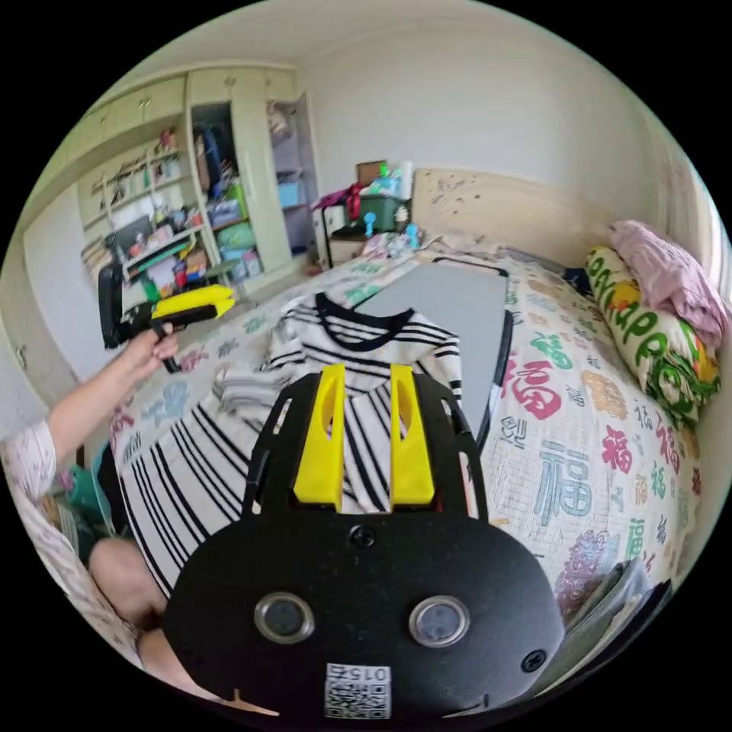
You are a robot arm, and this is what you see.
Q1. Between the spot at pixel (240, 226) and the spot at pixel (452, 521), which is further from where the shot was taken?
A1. The spot at pixel (240, 226).

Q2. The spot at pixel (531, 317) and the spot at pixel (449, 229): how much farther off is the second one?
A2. 3.4 feet.

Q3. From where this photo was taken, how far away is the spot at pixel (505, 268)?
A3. 4.1 feet.

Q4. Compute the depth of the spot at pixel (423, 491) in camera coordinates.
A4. 0.2 feet.

